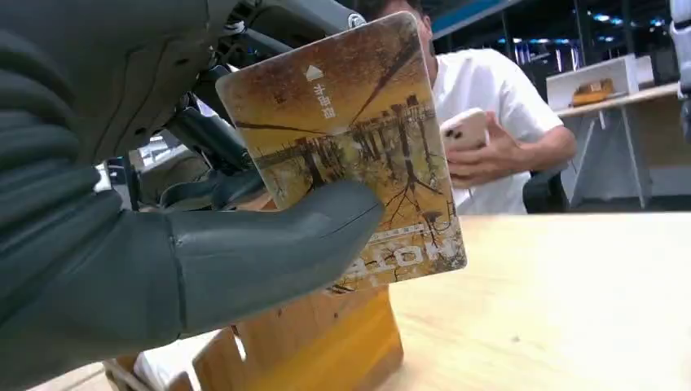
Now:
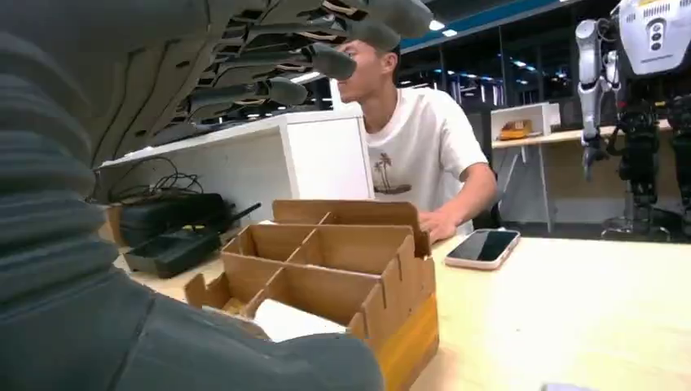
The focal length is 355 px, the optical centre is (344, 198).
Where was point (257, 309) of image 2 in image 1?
hidden
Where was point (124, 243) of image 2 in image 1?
hidden
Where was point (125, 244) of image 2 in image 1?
hidden
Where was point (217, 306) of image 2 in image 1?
hidden
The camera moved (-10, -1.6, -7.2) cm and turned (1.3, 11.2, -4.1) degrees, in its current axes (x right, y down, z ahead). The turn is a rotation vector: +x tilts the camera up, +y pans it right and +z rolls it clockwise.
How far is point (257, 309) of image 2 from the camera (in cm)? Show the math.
In image 1: hidden, so can't triangulate
Estimated depth ~ 26.7 cm
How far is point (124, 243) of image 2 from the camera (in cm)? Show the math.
In image 1: hidden, so can't triangulate
Estimated depth ~ 84.4 cm
